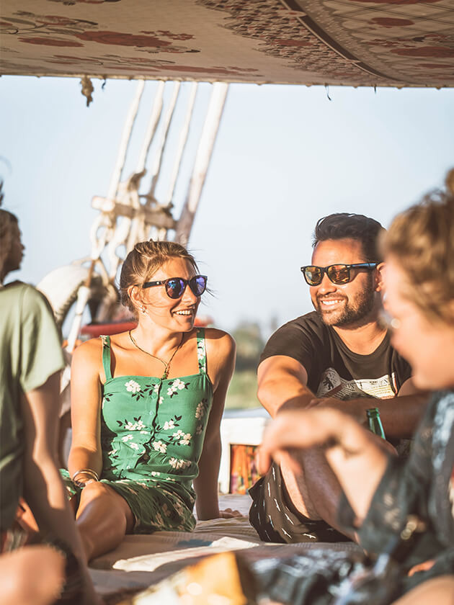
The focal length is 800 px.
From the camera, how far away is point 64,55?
329 centimetres

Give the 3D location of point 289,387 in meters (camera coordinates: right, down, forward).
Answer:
(0.20, 0.27, 2.55)

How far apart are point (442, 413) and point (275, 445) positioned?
0.33 metres

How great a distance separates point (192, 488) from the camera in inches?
120

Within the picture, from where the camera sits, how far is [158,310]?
310 centimetres

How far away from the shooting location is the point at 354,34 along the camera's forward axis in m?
2.90

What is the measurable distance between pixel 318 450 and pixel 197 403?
0.71m

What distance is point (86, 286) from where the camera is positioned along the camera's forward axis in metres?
6.46

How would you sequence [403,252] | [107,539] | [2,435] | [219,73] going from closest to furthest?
[403,252] → [2,435] → [107,539] → [219,73]

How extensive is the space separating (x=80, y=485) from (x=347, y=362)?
3.36ft

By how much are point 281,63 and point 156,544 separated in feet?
6.49

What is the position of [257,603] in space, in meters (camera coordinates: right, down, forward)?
(0.06, 0.58, 1.53)

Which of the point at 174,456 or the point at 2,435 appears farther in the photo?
the point at 174,456

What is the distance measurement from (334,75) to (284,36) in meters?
0.60

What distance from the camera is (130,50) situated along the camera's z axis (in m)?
3.22

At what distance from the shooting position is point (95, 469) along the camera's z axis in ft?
9.32

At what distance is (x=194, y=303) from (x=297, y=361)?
22.0 inches

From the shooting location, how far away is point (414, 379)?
8.68 ft

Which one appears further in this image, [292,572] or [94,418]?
[94,418]

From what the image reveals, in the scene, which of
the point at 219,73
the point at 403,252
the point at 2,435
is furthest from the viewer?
the point at 219,73

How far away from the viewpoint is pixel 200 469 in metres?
3.24

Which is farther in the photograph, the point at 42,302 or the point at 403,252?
the point at 42,302

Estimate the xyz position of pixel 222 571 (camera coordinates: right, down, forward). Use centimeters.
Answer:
(-1, 51, 151)
